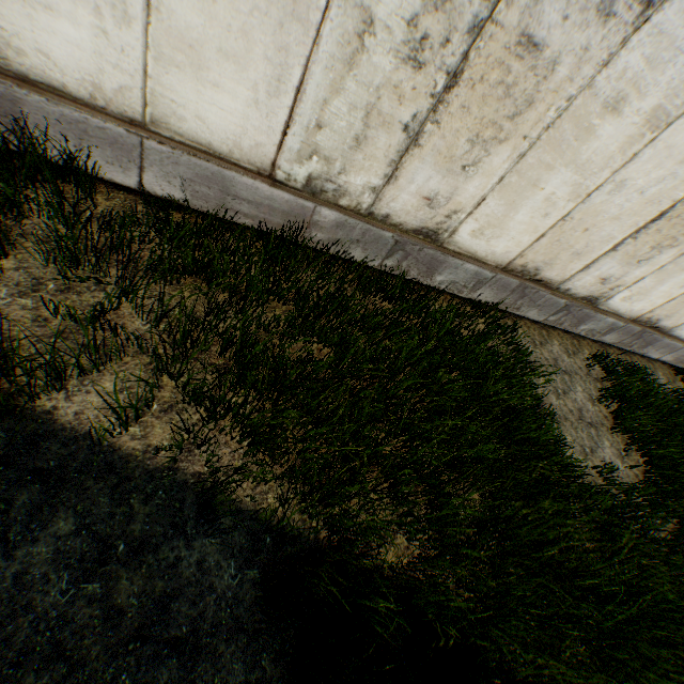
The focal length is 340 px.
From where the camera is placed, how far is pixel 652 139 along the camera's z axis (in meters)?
3.76

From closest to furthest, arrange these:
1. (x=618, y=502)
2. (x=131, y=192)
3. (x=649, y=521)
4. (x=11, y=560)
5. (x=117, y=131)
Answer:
1. (x=11, y=560)
2. (x=117, y=131)
3. (x=131, y=192)
4. (x=649, y=521)
5. (x=618, y=502)

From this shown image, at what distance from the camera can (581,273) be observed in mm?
5520

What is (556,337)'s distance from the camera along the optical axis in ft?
22.6

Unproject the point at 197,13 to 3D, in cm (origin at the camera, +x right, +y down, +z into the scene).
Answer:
(-112, -254, 265)

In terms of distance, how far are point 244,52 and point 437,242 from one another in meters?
3.04

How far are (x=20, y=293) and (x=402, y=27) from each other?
384cm

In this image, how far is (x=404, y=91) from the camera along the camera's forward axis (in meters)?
3.19

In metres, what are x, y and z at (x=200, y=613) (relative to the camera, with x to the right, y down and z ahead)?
(-0.95, 1.83, 2.30)

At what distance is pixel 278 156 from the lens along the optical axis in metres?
3.61

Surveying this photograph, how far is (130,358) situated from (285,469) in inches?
64.8

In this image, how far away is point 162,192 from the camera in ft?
12.5

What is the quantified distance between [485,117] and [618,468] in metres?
5.20

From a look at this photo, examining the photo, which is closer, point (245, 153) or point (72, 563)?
point (72, 563)

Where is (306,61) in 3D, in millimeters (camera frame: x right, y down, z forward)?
(-309, -2419, 2949)

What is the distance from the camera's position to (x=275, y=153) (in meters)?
3.58

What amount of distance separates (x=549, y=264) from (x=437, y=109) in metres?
3.19

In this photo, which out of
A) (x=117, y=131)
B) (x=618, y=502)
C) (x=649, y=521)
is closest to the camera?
(x=117, y=131)

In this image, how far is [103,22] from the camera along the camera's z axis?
2.65 metres

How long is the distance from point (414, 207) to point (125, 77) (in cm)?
312

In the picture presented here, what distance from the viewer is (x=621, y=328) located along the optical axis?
698 centimetres

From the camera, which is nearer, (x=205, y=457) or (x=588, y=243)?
(x=205, y=457)
